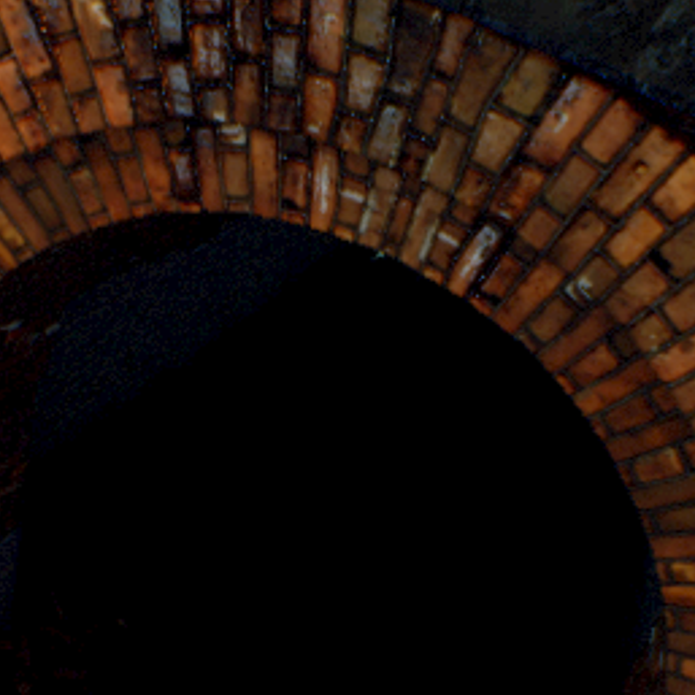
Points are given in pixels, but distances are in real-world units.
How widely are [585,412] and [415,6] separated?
1.19 m

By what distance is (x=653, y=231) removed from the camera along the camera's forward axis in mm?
2323

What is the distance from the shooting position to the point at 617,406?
2627 millimetres

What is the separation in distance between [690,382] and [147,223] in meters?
4.67

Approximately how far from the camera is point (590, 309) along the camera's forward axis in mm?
2579

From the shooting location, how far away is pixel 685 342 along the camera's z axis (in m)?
2.36

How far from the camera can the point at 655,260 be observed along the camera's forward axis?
2342mm

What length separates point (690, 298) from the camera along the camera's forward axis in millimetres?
2323

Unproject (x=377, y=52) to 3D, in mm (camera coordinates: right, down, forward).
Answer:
(66, -708, 2446)

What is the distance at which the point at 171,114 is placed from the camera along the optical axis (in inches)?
106

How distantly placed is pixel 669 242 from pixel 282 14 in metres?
1.14

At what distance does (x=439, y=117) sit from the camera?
2452 mm

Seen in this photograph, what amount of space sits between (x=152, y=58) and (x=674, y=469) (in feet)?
6.19

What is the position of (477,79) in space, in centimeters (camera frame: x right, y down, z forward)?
(31, -62, 238)

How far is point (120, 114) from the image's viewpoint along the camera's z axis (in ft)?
8.91

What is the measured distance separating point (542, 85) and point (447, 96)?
237 mm

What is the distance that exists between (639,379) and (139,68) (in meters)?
1.66

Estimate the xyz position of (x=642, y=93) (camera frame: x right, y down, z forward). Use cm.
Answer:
(68, -56, 228)
